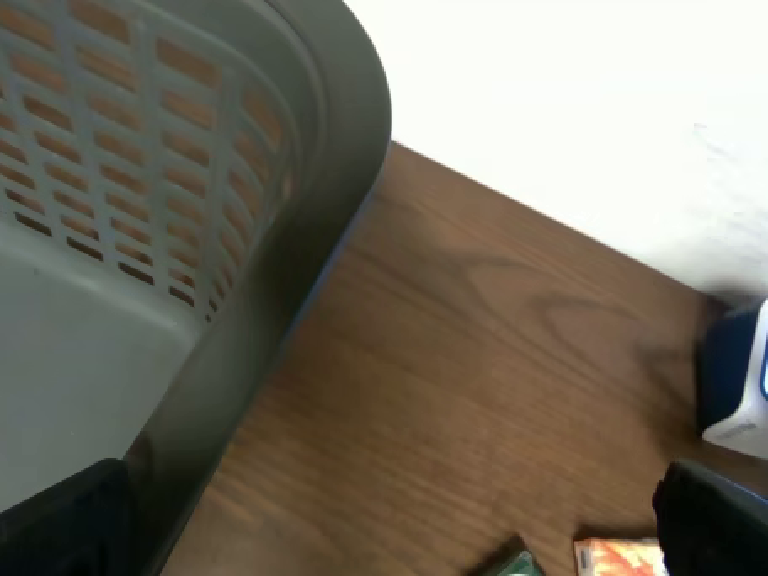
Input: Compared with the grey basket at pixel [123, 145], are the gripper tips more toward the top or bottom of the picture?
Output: The gripper tips are nearer the bottom of the picture than the grey basket at pixel [123, 145].
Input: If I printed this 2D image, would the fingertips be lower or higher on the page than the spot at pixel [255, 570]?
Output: The fingertips are higher in the 2D image.
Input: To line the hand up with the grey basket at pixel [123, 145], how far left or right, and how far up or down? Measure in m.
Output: 0.126 m to the left and 0.024 m up in the gripper frame.
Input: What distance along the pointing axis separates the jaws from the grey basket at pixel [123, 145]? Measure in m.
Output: About 0.196 m.
